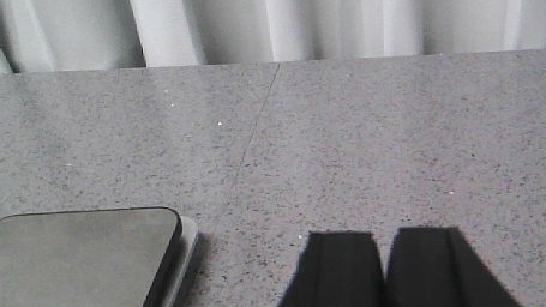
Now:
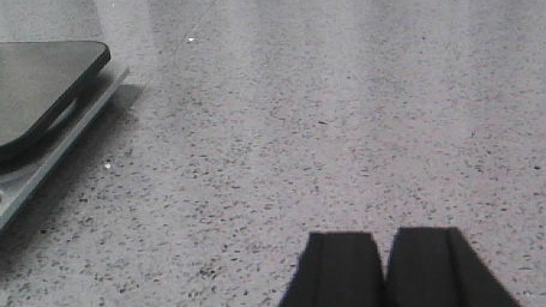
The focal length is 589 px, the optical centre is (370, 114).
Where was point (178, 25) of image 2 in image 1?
[235, 136]
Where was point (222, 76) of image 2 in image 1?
[282, 218]
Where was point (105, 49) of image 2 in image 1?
[177, 221]
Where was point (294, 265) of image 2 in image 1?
out of view
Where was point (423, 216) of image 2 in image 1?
out of view
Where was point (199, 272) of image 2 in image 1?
out of view
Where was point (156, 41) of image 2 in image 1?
[217, 162]
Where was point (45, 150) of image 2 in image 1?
out of view
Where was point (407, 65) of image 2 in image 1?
[459, 202]
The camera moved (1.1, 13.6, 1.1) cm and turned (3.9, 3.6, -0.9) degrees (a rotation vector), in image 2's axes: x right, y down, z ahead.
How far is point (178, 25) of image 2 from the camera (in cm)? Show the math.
Match in image 1: (235, 136)
Lens distortion: small
Without the rotation = (235, 136) rotated by (-3.9, -3.6, 0.9) degrees = (194, 175)
Parallax in y = 175 − 25 = 150 px
Pixels from centre = 175 − 114 = 61 px
Depth = (focal length × move down − pixels from centre × move ahead) / parallax = (589 × 13.6 − 61 × 1.1) / 150 = (8010.4 − 67.1) / 150 = 7943.3 / 150 = 53.0 cm
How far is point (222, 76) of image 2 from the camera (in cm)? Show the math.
Match in image 1: (282, 218)
Lens distortion: small
Without the rotation = (282, 218) rotated by (-3.9, -3.6, 0.9) degrees = (240, 260)
Parallax in y = 260 − 76 = 184 px
Pixels from centre = 260 − 114 = 146 px
Depth = (focal length × move down − pixels from centre × move ahead) / parallax = (589 × 13.6 − 146 × 1.1) / 184 = (8010.4 − 160.6) / 184 = 7849.8 / 184 = 42.7 cm
